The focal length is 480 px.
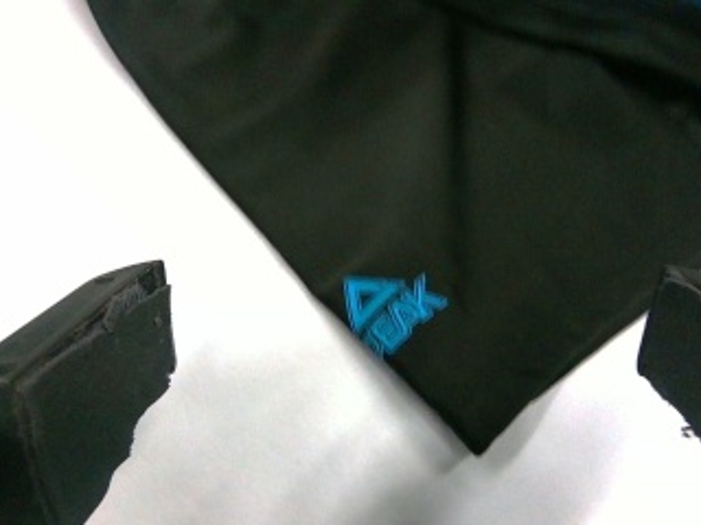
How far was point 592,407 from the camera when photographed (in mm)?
146

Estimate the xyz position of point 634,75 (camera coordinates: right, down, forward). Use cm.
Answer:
(13.0, -8.6, 21.4)

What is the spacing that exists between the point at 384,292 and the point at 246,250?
5.6 cm

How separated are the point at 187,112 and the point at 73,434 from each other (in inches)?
7.03

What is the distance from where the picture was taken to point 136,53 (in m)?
0.230

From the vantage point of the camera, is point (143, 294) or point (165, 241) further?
point (165, 241)

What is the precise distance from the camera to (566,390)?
0.149 metres

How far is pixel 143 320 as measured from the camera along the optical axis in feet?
0.253

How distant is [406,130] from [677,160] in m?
0.115

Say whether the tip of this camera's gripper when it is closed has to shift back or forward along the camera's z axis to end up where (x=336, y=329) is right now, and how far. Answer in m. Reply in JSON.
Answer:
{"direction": "forward", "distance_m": 0.047}

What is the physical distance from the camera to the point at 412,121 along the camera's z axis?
20.7cm

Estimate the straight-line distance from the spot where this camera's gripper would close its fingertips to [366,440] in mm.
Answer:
54

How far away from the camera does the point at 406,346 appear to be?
14.3 centimetres

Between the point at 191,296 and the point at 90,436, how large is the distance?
104 millimetres

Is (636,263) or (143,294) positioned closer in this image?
(143,294)

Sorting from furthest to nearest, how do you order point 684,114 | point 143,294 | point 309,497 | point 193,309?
point 684,114 > point 193,309 > point 309,497 > point 143,294

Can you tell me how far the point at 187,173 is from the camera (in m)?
0.197

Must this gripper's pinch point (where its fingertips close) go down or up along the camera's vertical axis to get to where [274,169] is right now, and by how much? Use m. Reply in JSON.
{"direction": "up", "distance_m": 0.045}

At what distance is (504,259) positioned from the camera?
170mm

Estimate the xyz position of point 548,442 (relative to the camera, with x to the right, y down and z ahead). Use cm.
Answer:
(5.9, 5.4, 14.0)

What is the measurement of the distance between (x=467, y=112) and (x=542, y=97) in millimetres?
37

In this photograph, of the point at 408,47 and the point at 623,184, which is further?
the point at 408,47

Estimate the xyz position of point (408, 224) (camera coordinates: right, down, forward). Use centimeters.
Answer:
(2.2, -1.4, 17.6)

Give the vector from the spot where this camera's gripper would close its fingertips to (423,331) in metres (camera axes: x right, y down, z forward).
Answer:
(0.010, 0.014, 0.033)

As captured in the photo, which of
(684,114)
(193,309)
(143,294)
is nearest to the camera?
(143,294)

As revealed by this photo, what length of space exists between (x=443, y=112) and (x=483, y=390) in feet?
0.414

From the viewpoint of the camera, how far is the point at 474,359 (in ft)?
0.471
